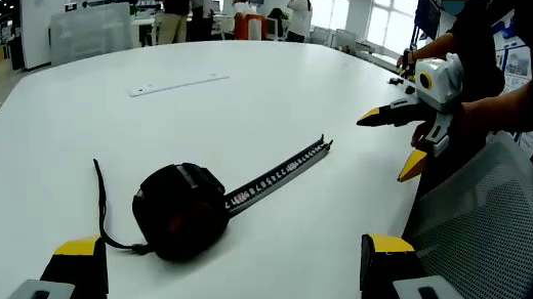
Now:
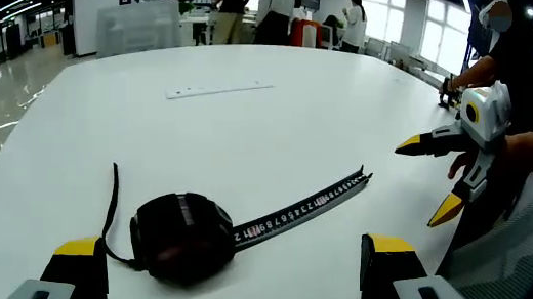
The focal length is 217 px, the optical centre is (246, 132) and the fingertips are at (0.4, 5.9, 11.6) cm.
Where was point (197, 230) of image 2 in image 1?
[200, 193]
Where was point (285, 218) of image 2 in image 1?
[264, 184]
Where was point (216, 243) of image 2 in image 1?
[215, 206]
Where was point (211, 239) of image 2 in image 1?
[211, 202]
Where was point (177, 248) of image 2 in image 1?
[181, 217]
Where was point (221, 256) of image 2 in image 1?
[221, 222]
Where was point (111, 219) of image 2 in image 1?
[104, 212]
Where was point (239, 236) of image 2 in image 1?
[228, 204]
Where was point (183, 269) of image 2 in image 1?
[187, 240]
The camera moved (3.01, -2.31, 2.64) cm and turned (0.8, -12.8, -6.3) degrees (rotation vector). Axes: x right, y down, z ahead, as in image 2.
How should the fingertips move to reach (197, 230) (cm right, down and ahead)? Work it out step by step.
In image 1: (200, 193)
Lens distortion: small
With the camera's turn undone = (200, 193) rotated by (-0.8, 12.8, 6.3) degrees = (243, 192)
Parallax in x = 243 - 197 = 46 px
Pixels from centre = 243 - 246 = -3 px
Depth = (focal length * move right - pixels from centre * move ahead) / parallax = (217 * 3.01 - (-3) * 2.64) / 46 = (653.17 - (-7.92)) / 46 = 661.09 / 46 = 14.4 cm
Right of the camera ≈ -3.6 cm
Down from the camera ≈ 7.2 cm
From the fingertips = (right, down, depth) - fingertips = (-3.6, 7.2, 14.4) - (0.4, 5.9, 11.6) = (-4.0, 1.3, 2.8) cm
Between the fingers? no
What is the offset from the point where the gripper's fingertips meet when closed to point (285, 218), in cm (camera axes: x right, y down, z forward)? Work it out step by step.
In image 1: (264, 184)
Lens distortion: too large to triangulate
Estimated depth ≈ 23.1 cm
Right of the camera ≈ 4.4 cm
Down from the camera ≈ 9.9 cm
From the fingertips = (right, down, depth) - fingertips = (4.4, 9.9, 23.1) - (0.4, 5.9, 11.6) = (4.0, 4.0, 11.5) cm
Between the fingers? no
